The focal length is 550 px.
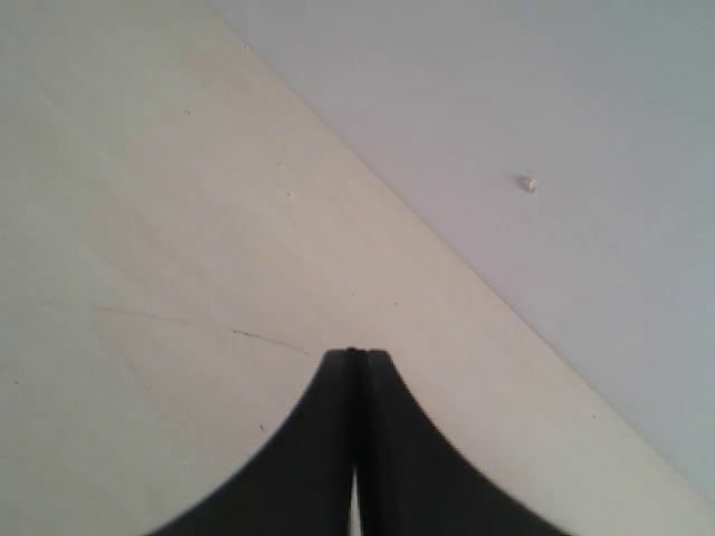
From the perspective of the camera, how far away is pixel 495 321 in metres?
0.644

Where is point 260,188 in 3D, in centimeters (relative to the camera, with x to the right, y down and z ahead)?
(-8.0, -4.7, 46.6)

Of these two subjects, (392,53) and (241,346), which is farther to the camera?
(392,53)

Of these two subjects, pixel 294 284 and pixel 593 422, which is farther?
pixel 593 422

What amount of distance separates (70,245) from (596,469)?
1.838 feet

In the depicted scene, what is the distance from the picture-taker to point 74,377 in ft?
0.867

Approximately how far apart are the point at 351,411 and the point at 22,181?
292 millimetres

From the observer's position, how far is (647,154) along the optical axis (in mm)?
564

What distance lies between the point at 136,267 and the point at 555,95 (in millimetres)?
435

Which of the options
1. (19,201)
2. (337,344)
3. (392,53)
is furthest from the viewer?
(392,53)

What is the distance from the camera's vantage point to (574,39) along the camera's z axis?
0.526 meters

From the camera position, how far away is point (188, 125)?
0.446 m

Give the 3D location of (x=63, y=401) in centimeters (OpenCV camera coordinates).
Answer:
(-13.4, 7.3, 25.5)

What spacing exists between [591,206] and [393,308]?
0.268 m

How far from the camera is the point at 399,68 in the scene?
58.2 cm

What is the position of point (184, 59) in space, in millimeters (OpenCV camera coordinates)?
(-155, -167, 503)

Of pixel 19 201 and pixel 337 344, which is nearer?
pixel 19 201

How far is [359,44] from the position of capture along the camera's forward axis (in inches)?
22.86

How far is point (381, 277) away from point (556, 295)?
273mm

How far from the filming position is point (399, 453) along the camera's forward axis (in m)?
0.077

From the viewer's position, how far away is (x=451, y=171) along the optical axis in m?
0.629

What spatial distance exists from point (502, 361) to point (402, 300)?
5.99 inches

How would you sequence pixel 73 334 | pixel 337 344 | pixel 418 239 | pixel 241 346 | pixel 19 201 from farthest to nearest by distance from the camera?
pixel 418 239, pixel 337 344, pixel 241 346, pixel 19 201, pixel 73 334
